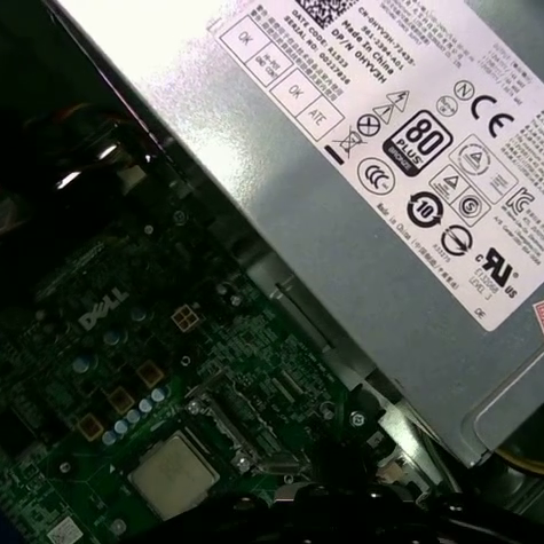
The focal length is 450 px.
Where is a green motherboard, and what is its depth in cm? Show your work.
Location: (149, 388)
Endpoints: (14, 523), (278, 311)
Size in pixels = √((278 - 14)² + (523 - 311)²) = 339 px
Actual size ≈ 15.9 cm
Distance = focal length × actual size / size in pixels = 450 × 15.9 / 339 = 21.1 cm
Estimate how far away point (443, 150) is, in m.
0.09
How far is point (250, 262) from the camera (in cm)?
23.3
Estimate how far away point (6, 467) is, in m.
0.21
